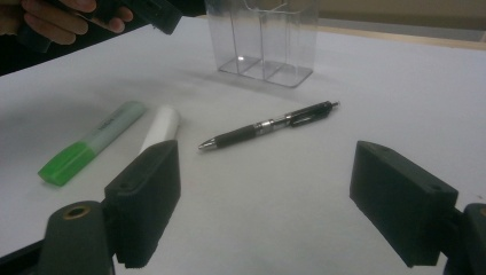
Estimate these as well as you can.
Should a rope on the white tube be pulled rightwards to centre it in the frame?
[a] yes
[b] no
a
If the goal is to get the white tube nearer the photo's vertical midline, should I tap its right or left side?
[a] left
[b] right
a
